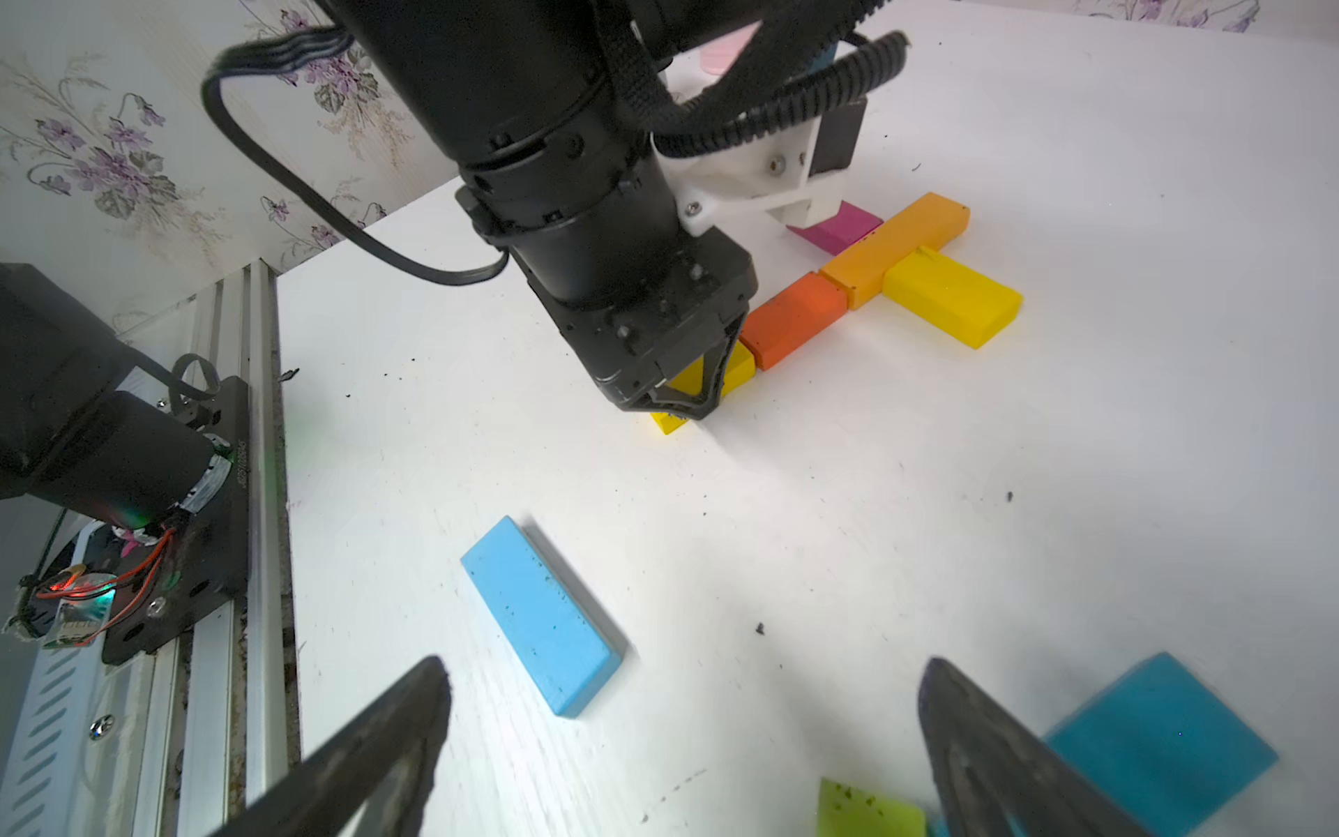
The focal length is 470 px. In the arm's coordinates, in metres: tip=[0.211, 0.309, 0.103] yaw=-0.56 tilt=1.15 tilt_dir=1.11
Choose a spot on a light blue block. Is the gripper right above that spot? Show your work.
Light blue block: pixel (569, 660)
Spot straight below the gripper: (735, 741)
Gap right in the picture ≈ -0.062 m
Gap up in the picture ≈ 0.025 m
Picture right, in the arm's axes = (cos(yaw), sin(yaw)) = (cos(-0.56), sin(-0.56)) = (0.847, -0.531)
Picture up, in the arm's axes = (-sin(yaw), cos(yaw)) = (0.531, 0.847)
Move = gap right × picture right + gap up × picture up = -0.062 × (0.847, -0.531) + 0.025 × (0.531, 0.847) = (-0.039, 0.054) m
Target = tip + move = (0.211, 0.309) + (-0.039, 0.054) = (0.172, 0.363) m
Distance to move = √((-0.039)² + 0.054²) = 0.067 m
Lined up (within 0.02 m)? 0.067 ≥ 0.02, so no
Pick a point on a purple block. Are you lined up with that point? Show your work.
Purple block: pixel (839, 239)
Spot straight below the gripper: (735, 741)
Gap right in the picture ≈ 0.084 m
Gap up in the picture ≈ 0.242 m
Picture right, in the arm's axes = (cos(yaw), sin(yaw)) = (cos(-0.56), sin(-0.56)) = (0.847, -0.531)
Picture up, in the arm's axes = (-sin(yaw), cos(yaw)) = (0.531, 0.847)
Move = gap right × picture right + gap up × picture up = 0.084 × (0.847, -0.531) + 0.242 × (0.531, 0.847) = (0.200, 0.160) m
Target = tip + move = (0.211, 0.309) + (0.200, 0.160) = (0.411, 0.469) m
Distance to move = √(0.200² + 0.160²) = 0.256 m
Lined up (within 0.02 m)? 0.256 ≥ 0.02, so no
